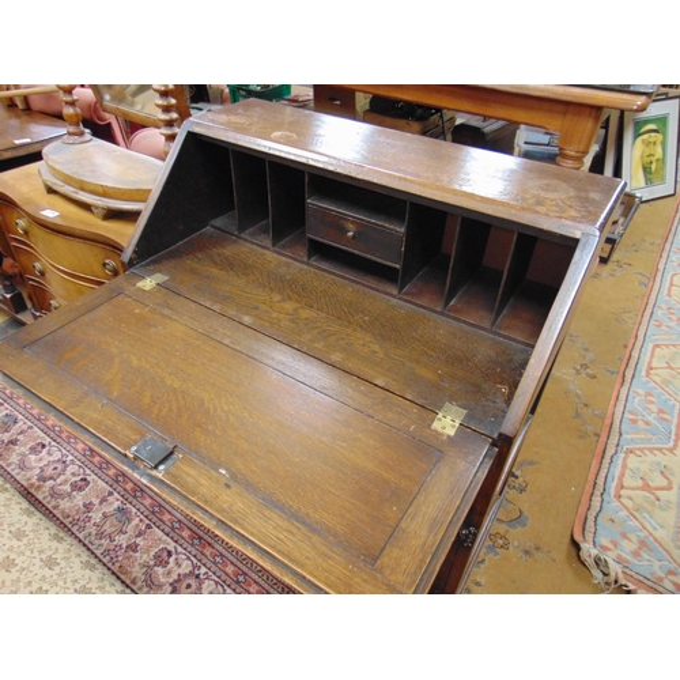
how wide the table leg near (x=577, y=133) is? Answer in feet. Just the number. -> 0.3
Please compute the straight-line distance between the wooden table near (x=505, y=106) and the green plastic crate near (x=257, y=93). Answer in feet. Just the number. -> 7.3
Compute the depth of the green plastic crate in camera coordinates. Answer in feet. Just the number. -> 13.4
